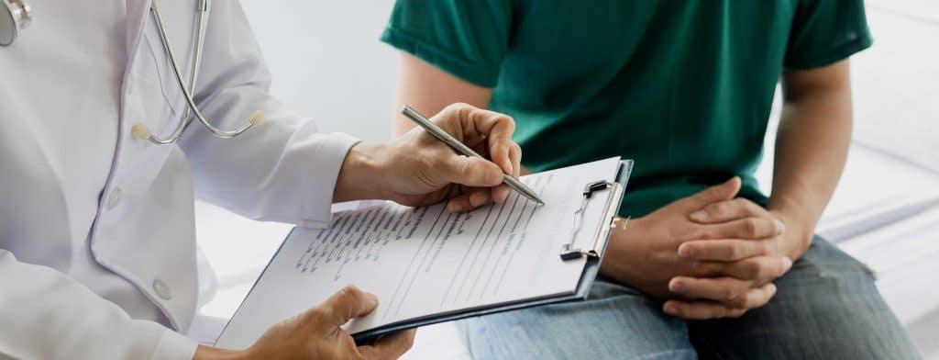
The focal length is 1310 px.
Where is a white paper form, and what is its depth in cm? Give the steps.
Pixel: (430, 256)
Endpoints: (219, 338), (599, 217)
Size in the image = √((599 − 219)² + (338 − 217)²) = 399 px
Physical size ≈ 28.9 cm
Distance from the camera = focal length × physical size ÷ size in the image = 1310 × 28.9 ÷ 399 = 94.9 cm
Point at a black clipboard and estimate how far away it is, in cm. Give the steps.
Pixel: (526, 303)
Endpoints: (359, 344), (632, 169)
Size in the image = √((632 − 359)² + (344 − 169)²) = 324 px
Physical size ≈ 21.5 cm
Distance from the camera = focal length × physical size ÷ size in the image = 1310 × 21.5 ÷ 324 = 86.9 cm
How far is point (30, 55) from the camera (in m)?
0.85
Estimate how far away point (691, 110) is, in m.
1.22
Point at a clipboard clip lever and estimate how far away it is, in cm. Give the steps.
Pixel: (579, 223)
Endpoints: (571, 259), (597, 182)
Size in the image = √((597 − 571)² + (259 − 182)²) = 81 px
Physical size ≈ 5.5 cm
Distance from the camera = focal length × physical size ÷ size in the image = 1310 × 5.5 ÷ 81 = 89.0 cm
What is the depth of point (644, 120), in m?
1.21
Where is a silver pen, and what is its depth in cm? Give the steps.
Pixel: (465, 151)
Endpoints: (403, 107), (544, 203)
Size in the image = √((544 − 403)² + (203 − 107)²) = 171 px
Physical size ≈ 12.7 cm
Distance from the camera = focal length × physical size ÷ size in the image = 1310 × 12.7 ÷ 171 = 97.3 cm
